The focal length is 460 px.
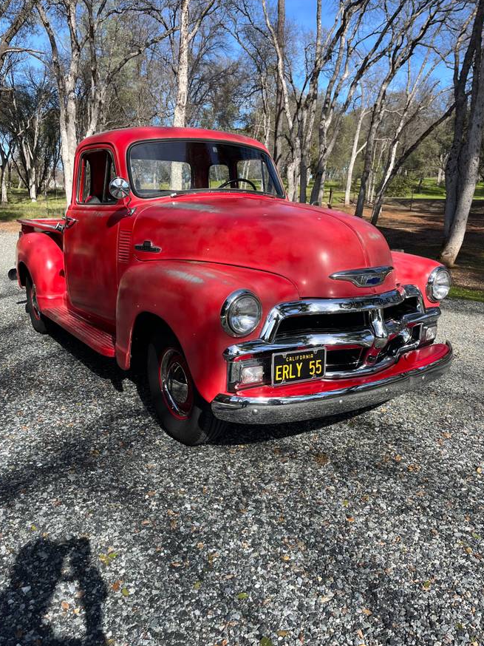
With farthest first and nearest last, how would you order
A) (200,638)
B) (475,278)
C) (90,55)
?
1. (90,55)
2. (475,278)
3. (200,638)

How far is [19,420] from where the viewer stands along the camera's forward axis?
347cm

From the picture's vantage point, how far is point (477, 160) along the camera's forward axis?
9.66 metres

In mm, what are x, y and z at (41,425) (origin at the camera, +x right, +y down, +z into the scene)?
(-1485, 756, 3403)

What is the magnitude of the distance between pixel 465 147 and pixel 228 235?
935cm

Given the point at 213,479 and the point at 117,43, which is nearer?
the point at 213,479

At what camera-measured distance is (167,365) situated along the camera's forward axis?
3.14 meters

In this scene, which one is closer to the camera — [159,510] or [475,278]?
[159,510]

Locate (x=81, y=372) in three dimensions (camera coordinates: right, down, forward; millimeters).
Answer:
(-1529, 468, 4393)

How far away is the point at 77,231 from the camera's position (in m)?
4.31

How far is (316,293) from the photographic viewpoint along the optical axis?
2.70 m

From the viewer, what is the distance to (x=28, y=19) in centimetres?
1521

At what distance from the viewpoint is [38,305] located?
4930 millimetres

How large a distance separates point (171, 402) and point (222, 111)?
29.3 meters

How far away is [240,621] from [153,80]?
30153 mm

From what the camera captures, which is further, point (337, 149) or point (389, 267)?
point (337, 149)

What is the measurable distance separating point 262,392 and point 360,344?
2.23 ft

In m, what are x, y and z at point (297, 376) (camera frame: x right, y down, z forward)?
(0.31, 0.30, 2.61)

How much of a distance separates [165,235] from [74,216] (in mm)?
1600

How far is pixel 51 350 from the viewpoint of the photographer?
16.3 ft

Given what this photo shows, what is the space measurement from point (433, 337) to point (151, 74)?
91.4ft

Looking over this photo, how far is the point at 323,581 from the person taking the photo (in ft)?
6.93

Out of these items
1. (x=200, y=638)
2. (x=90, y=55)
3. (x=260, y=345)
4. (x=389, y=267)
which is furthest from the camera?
(x=90, y=55)
